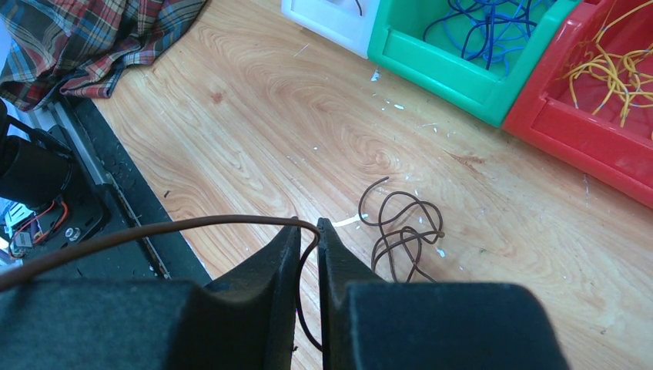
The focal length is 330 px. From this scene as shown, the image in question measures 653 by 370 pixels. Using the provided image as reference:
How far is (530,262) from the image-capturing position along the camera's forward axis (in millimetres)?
203

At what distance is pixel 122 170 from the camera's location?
372 millimetres

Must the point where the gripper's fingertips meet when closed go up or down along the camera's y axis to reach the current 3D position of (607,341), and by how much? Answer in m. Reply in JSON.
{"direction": "down", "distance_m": 0.065}

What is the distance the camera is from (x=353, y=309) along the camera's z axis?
33mm

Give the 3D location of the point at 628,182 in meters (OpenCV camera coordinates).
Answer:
(0.163, 0.000, 0.175)

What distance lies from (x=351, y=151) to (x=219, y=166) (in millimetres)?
131

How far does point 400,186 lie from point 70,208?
0.35 meters

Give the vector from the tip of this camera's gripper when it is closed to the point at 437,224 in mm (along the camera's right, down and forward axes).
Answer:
(86, 9, 81)

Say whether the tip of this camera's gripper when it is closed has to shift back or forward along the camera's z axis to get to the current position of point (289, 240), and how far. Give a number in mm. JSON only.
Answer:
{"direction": "back", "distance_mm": 38}

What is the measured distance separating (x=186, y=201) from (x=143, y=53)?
23.2 centimetres

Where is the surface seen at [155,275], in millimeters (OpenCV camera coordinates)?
(-151, 83, 294)

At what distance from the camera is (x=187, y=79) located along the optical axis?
0.39 metres

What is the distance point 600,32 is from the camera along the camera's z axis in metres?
0.19

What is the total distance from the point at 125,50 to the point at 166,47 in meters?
0.06

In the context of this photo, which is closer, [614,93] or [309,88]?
[614,93]

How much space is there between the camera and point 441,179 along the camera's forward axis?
0.24 metres

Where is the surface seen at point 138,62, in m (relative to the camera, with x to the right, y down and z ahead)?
(-0.237, -0.155, 0.419)

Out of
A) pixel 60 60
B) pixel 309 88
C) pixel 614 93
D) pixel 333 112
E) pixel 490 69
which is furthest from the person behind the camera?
pixel 60 60

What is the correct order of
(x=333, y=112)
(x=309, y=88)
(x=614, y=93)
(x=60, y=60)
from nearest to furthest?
(x=614, y=93)
(x=333, y=112)
(x=309, y=88)
(x=60, y=60)

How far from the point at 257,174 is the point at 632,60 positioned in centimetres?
28.3

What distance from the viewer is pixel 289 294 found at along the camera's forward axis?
100 millimetres

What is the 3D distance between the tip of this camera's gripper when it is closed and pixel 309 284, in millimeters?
109

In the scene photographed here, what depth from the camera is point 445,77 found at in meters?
0.23

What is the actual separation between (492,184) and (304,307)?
6.23 inches

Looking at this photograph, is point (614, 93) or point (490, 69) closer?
point (614, 93)

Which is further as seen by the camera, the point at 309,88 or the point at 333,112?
the point at 309,88

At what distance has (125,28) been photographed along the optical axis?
418mm
